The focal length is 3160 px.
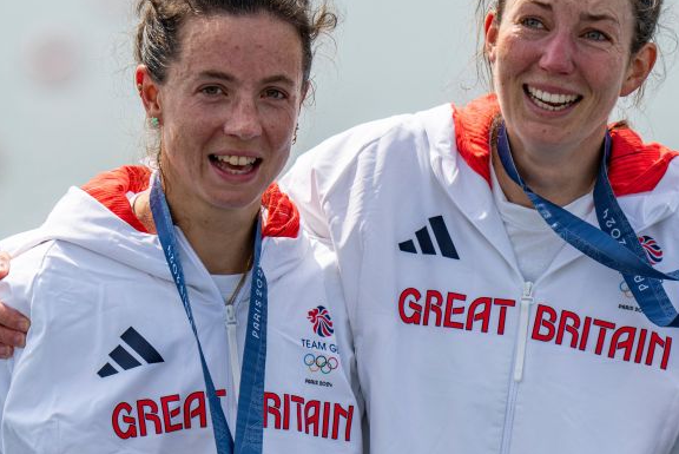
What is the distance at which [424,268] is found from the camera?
6.82 m

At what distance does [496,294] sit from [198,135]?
871 mm

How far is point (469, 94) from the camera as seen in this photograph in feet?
26.1

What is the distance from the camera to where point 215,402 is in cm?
621

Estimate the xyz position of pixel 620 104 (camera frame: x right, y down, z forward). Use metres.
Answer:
(0.73, -0.32, 8.15)

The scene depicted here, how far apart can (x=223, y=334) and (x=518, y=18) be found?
96 centimetres

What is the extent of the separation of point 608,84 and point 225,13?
0.89m

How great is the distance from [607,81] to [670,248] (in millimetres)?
423

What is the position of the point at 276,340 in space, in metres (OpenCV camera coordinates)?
(-0.13, 0.23, 6.45)

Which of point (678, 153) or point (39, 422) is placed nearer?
point (39, 422)

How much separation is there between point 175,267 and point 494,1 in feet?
4.10

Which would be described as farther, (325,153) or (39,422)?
(325,153)

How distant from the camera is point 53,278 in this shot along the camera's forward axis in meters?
6.24

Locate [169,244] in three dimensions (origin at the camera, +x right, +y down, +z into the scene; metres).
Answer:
(-0.34, 0.04, 6.32)

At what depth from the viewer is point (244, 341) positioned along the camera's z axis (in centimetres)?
636

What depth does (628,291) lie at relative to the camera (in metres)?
6.75

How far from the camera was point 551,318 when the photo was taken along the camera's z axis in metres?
6.69

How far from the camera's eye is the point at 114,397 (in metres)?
6.14

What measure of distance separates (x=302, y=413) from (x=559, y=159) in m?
0.85

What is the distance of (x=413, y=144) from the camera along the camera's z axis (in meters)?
7.10
